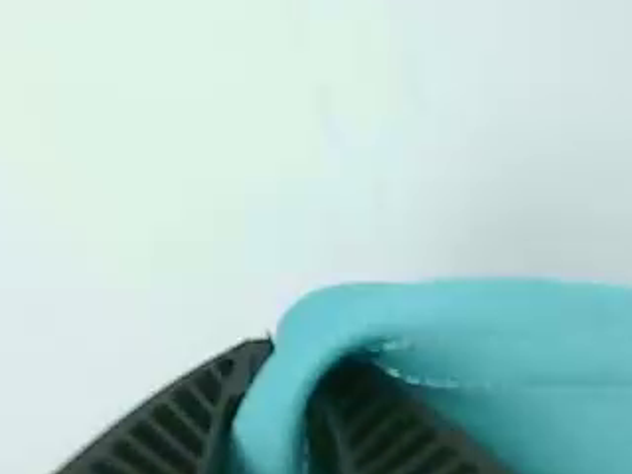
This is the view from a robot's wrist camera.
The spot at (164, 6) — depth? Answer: 465 mm.
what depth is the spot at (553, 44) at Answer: 489 mm.
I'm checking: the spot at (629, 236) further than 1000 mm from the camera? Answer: Nope.
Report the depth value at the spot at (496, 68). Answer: 492 mm.
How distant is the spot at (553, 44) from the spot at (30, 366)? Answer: 359 mm.
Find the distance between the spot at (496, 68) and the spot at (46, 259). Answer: 277 mm.
